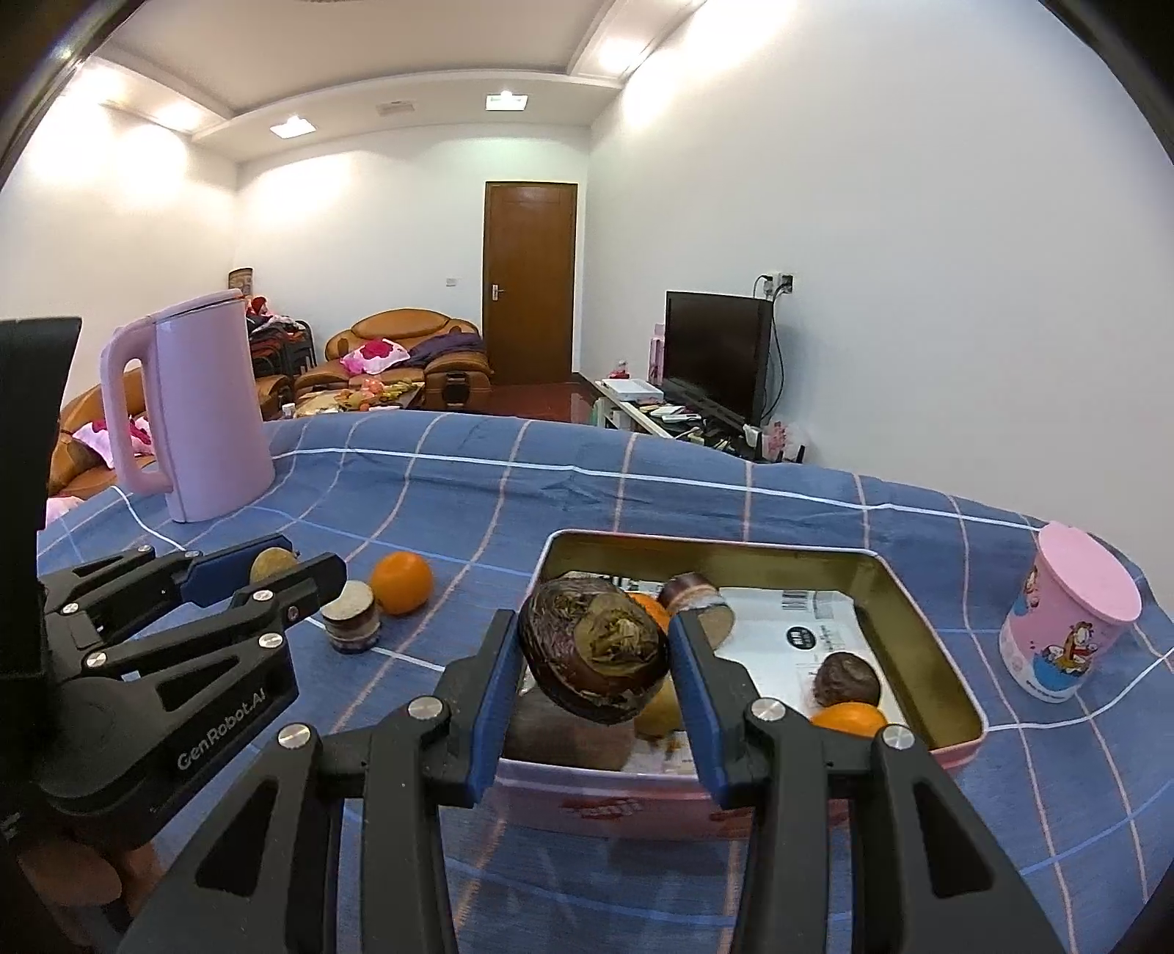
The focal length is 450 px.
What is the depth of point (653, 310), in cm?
251.9
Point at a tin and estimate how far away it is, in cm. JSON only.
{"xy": [932, 646], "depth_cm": 16.5}
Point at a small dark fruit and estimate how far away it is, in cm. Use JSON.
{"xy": [847, 678], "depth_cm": 17.6}
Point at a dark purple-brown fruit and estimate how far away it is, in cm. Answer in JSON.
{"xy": [592, 646], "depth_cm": 10.3}
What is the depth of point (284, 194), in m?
2.76
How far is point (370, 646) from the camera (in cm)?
21.8
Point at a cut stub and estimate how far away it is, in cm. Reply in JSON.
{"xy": [349, 615], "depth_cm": 20.3}
